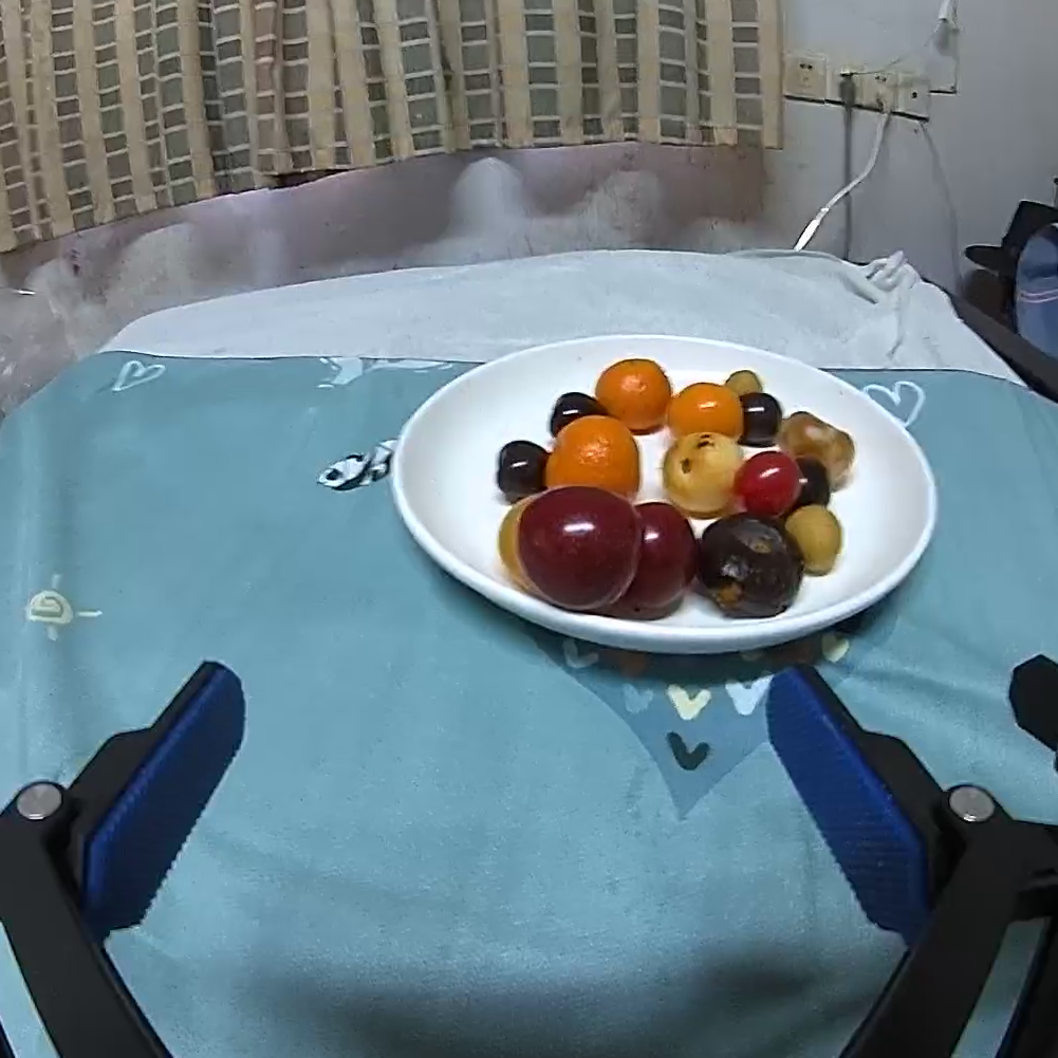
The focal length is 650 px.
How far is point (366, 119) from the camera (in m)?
0.81
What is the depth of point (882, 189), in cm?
101.7
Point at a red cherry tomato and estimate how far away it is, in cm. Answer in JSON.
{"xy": [769, 480], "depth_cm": 25.5}
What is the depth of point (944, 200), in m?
1.02
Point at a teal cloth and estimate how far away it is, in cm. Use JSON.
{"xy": [477, 923], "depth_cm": 15.3}
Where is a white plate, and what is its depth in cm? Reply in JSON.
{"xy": [447, 494], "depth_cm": 30.7}
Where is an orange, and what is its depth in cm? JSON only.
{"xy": [594, 451], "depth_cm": 27.1}
